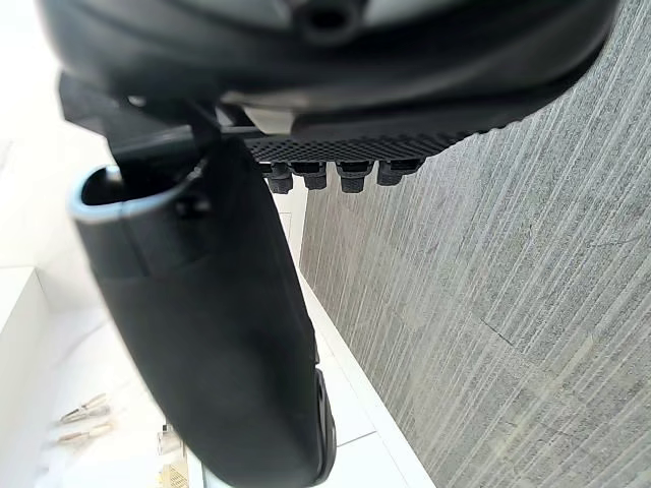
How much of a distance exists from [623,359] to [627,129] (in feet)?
1.40

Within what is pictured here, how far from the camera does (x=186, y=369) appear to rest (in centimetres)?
5.8

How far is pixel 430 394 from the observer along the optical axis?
1.04 metres

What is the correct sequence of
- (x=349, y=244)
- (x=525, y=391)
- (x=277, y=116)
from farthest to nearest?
(x=349, y=244)
(x=525, y=391)
(x=277, y=116)

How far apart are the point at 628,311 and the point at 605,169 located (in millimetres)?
269

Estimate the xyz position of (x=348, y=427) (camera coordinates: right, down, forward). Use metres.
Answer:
(0.074, 0.688, 1.189)

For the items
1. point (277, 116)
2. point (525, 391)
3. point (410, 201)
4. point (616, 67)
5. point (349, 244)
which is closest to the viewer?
point (277, 116)

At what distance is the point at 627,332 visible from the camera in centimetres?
56.7

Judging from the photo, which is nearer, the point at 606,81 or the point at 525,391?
the point at 606,81

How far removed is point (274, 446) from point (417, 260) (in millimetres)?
1035

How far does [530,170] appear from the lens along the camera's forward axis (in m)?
0.70

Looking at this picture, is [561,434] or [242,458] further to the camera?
[561,434]

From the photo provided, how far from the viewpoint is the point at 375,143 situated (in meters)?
0.09

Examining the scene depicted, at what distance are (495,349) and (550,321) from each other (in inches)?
6.73

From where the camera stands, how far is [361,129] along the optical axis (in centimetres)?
7.0

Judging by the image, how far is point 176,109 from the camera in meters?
0.05

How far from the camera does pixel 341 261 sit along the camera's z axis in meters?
1.54

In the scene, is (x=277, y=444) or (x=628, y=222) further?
(x=628, y=222)

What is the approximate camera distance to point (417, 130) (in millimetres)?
71

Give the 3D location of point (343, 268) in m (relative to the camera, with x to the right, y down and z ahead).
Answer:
(0.069, 0.100, 1.521)

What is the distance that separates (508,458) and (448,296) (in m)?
0.44

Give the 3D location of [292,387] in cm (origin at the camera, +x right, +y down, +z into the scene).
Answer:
(-0.8, 3.0, 6.7)

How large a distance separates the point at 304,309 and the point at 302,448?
32mm
